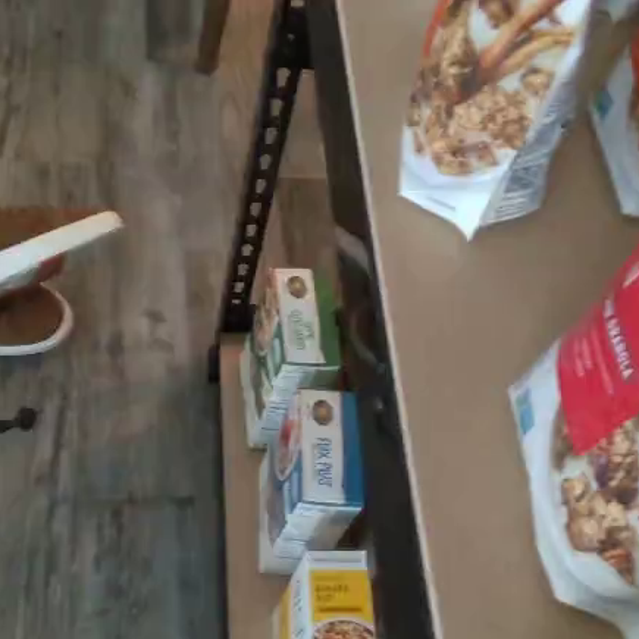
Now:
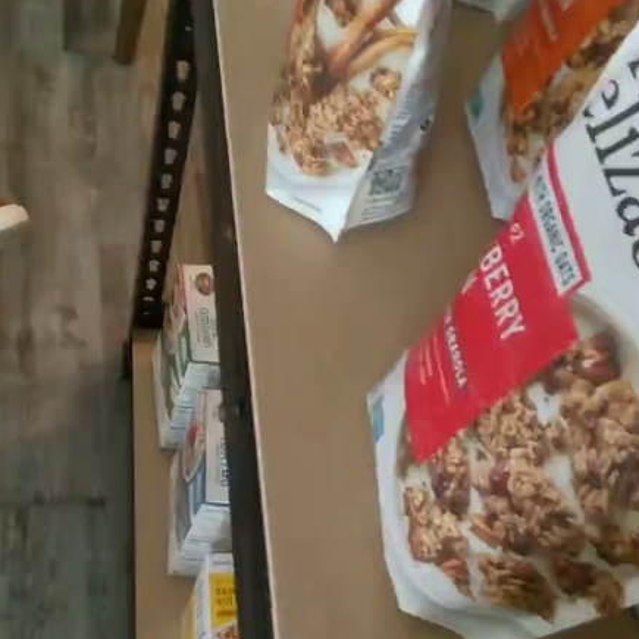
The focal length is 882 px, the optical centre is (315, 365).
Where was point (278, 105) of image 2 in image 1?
[416, 106]
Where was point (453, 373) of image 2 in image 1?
[616, 365]
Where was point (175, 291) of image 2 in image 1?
[267, 294]
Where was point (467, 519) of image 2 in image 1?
[636, 508]
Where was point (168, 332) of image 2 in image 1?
[258, 335]
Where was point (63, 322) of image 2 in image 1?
[151, 326]
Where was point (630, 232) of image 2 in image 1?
out of view
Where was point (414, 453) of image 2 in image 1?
[572, 444]
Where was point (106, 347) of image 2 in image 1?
[192, 350]
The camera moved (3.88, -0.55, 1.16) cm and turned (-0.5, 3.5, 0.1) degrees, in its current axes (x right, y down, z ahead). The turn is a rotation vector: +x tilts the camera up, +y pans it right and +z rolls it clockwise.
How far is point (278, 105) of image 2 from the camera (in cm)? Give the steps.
In image 1: (416, 106)
Lens distortion: small
Without the rotation = (416, 106) rotated by (0.5, -3.5, -0.1) degrees = (361, 99)
Disparity in x = 361 - 278 = 83 px
Pixels from centre = 361 - 315 = 46 px
Depth = (focal length · move right - pixels from centre · move ahead) / disparity = (882 · 3.88 - 46 · 1.16) / 83 = (3422.16 - 53.36) / 83 = 3368.8 / 83 = 40.6 cm
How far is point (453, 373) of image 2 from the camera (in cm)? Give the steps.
In image 1: (616, 365)
Lens distortion: small
Without the rotation = (616, 365) rotated by (0.5, -3.5, -0.1) degrees = (557, 357)
Disparity in x = 557 - 453 = 104 px
Pixels from centre = 557 - 315 = 242 px
Depth = (focal length · move right - pixels from centre · move ahead) / disparity = (882 · 3.88 - 242 · 1.16) / 104 = (3422.16 - 280.72) / 104 = 3141.44 / 104 = 30.2 cm
